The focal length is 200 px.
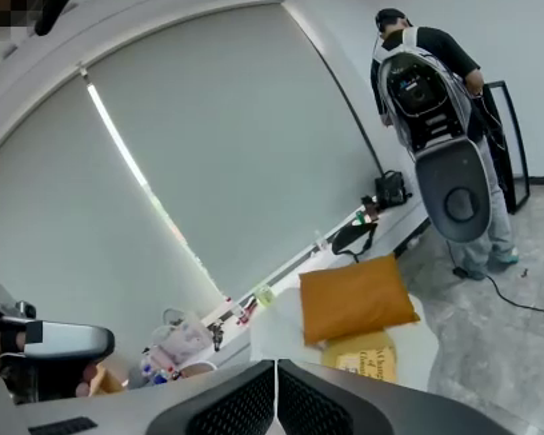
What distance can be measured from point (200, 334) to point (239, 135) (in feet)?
4.371

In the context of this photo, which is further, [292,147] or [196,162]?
[292,147]

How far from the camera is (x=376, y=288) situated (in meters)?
0.782

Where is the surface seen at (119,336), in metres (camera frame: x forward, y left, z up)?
(1.055, 1.099, -0.778)

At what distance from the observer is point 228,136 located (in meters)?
1.304

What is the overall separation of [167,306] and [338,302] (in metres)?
1.106

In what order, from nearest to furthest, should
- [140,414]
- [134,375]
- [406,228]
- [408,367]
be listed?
[140,414] → [408,367] → [134,375] → [406,228]

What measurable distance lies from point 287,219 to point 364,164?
86.8 centimetres

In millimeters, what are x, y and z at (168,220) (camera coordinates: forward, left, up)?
(1211, 655, -4)

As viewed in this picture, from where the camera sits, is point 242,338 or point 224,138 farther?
point 224,138

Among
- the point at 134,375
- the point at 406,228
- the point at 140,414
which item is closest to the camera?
the point at 140,414

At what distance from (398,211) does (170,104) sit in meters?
1.827

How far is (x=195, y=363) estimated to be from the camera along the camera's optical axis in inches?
35.51

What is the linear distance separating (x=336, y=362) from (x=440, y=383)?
0.501 metres

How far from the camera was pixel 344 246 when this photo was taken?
54.02 inches

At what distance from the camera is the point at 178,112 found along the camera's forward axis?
3.968ft

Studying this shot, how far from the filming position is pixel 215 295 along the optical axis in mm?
1287

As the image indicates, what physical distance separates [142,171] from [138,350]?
48.43 inches

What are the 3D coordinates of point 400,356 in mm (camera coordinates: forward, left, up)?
(586, -525, -542)

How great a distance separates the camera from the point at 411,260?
136.2cm

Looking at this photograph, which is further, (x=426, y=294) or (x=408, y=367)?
(x=426, y=294)

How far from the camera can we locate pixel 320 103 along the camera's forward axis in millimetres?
1515

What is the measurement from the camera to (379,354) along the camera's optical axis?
617mm
